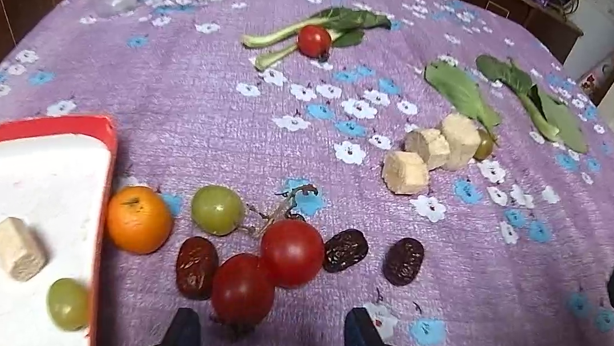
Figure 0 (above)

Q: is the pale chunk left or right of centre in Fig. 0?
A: left
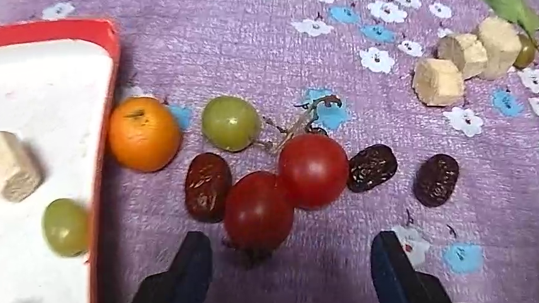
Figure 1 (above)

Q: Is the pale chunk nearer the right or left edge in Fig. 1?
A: left
